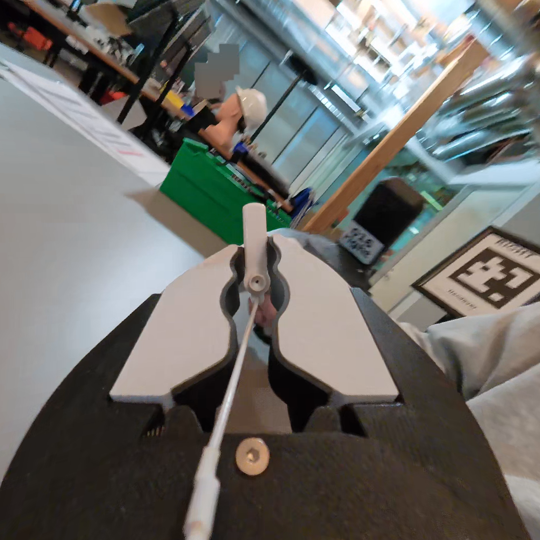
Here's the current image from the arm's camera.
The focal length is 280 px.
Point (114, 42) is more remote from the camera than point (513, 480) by 208.3 cm.
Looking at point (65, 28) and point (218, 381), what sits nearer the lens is point (218, 381).
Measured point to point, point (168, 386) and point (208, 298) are 3.2 cm apart.
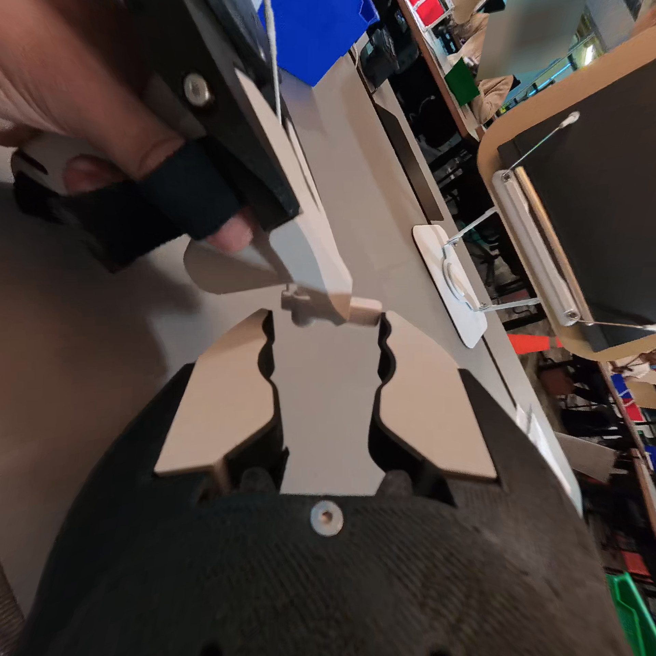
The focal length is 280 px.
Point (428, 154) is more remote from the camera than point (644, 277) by 261.0 cm.
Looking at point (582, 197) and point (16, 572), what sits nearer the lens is point (16, 572).
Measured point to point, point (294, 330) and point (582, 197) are 38.4 cm apart.
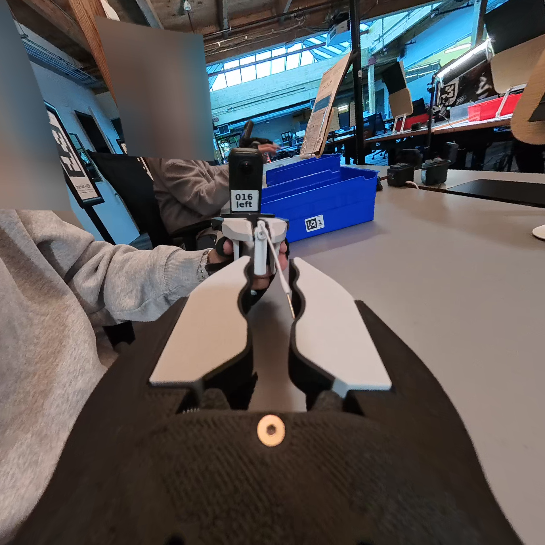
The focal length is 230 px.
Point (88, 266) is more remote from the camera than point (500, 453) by 21.6 cm.
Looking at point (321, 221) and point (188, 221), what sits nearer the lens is point (321, 221).
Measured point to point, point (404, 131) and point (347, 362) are 304.8 cm apart.
